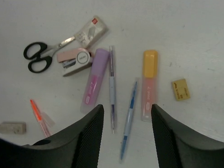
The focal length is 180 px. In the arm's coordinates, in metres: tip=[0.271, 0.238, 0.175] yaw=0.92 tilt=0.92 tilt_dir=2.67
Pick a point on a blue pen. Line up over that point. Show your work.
Blue pen: at (130, 116)
Where the gripper would land: (148, 95)
Offset right in the image ≈ -0.034 m
Offset up in the image ≈ -0.037 m
Image right, in the arm's axes = (cos(yaw), sin(yaw)) = (cos(0.92), sin(0.92)) = (0.606, 0.796)
Image up, in the arm's axes = (-sin(yaw), cos(yaw)) = (-0.796, 0.606)
Move = offset right × image right + offset up × image up = -0.034 × (0.606, 0.796) + (-0.037) × (-0.796, 0.606) = (0.009, -0.049) m
Goal = tip + move = (0.271, 0.238) + (0.009, -0.049) = (0.280, 0.189) m
Distance to move = √(0.009² + (-0.049)²) = 0.050 m
Lined up before the move (within 0.02 m)? 0.050 ≥ 0.02, so no
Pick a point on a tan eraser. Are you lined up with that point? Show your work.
Tan eraser: at (180, 88)
Where the gripper would land: (148, 95)
Offset right in the image ≈ 0.049 m
Offset up in the image ≈ 0.011 m
Image right, in the arm's axes = (cos(yaw), sin(yaw)) = (cos(0.92), sin(0.92)) = (0.606, 0.796)
Image up, in the arm's axes = (-sin(yaw), cos(yaw)) = (-0.796, 0.606)
Move = offset right × image right + offset up × image up = 0.049 × (0.606, 0.796) + 0.011 × (-0.796, 0.606) = (0.021, 0.046) m
Goal = tip + move = (0.271, 0.238) + (0.021, 0.046) = (0.292, 0.284) m
Distance to move = √(0.021² + 0.046²) = 0.051 m
Lined up (within 0.02 m)? 0.051 ≥ 0.02, so no
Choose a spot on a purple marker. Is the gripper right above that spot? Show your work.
Purple marker: at (94, 78)
Where the gripper would land: (148, 95)
Offset right in the image ≈ -0.091 m
Offset up in the image ≈ 0.029 m
Image right, in the arm's axes = (cos(yaw), sin(yaw)) = (cos(0.92), sin(0.92)) = (0.606, 0.796)
Image up, in the arm's axes = (-sin(yaw), cos(yaw)) = (-0.796, 0.606)
Move = offset right × image right + offset up × image up = -0.091 × (0.606, 0.796) + 0.029 × (-0.796, 0.606) = (-0.078, -0.055) m
Goal = tip + move = (0.271, 0.238) + (-0.078, -0.055) = (0.193, 0.183) m
Distance to move = √((-0.078)² + (-0.055)²) = 0.095 m
Lined up (within 0.02 m)? 0.095 ≥ 0.02, so no
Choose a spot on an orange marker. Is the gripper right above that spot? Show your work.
Orange marker: at (148, 85)
Where the gripper would land: (148, 95)
Offset right in the image ≈ -0.001 m
Offset up in the image ≈ 0.017 m
Image right, in the arm's axes = (cos(yaw), sin(yaw)) = (cos(0.92), sin(0.92)) = (0.606, 0.796)
Image up, in the arm's axes = (-sin(yaw), cos(yaw)) = (-0.796, 0.606)
Move = offset right × image right + offset up × image up = -0.001 × (0.606, 0.796) + 0.017 × (-0.796, 0.606) = (-0.014, 0.010) m
Goal = tip + move = (0.271, 0.238) + (-0.014, 0.010) = (0.257, 0.248) m
Distance to move = √((-0.014)² + 0.010²) = 0.017 m
Lined up (within 0.02 m)? 0.017 < 0.02, so yes
